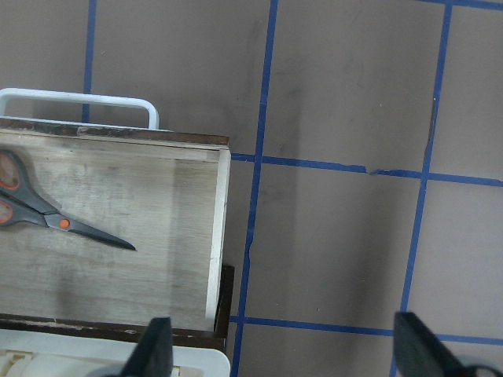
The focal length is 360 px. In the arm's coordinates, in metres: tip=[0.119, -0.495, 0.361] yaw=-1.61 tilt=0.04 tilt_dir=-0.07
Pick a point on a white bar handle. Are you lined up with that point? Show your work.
White bar handle: at (8, 93)
Spot straight below the gripper: (262, 214)
Error right in the image: about -0.260 m
Error up in the image: about 0.148 m
Image right, in the arm's axes = (cos(yaw), sin(yaw)) = (cos(-1.61), sin(-1.61)) = (-0.039, -0.999)
Image up, in the arm's axes = (-sin(yaw), cos(yaw)) = (0.999, -0.039)
Move = error right * image right + error up * image up = -0.260 * (-0.039, -0.999) + 0.148 * (0.999, -0.039) = (0.158, 0.254) m
Goal = tip + move = (0.119, -0.495) + (0.158, 0.254) = (0.277, -0.241) m
Length of the move = sqrt(0.158^2 + 0.254^2) = 0.299 m
Lined up (within 0.02 m)? 0.299 >= 0.02, so no
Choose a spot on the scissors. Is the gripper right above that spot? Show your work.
Scissors: at (21, 204)
Spot straight below the gripper: (262, 214)
Error right in the image: about -0.266 m
Error up in the image: about 0.032 m
Image right, in the arm's axes = (cos(yaw), sin(yaw)) = (cos(-1.61), sin(-1.61)) = (-0.039, -0.999)
Image up, in the arm's axes = (-sin(yaw), cos(yaw)) = (0.999, -0.039)
Move = error right * image right + error up * image up = -0.266 * (-0.039, -0.999) + 0.032 * (0.999, -0.039) = (0.042, 0.264) m
Goal = tip + move = (0.119, -0.495) + (0.042, 0.264) = (0.161, -0.231) m
Length of the move = sqrt(0.042^2 + 0.264^2) = 0.267 m
Lined up (within 0.02 m)? 0.267 >= 0.02, so no
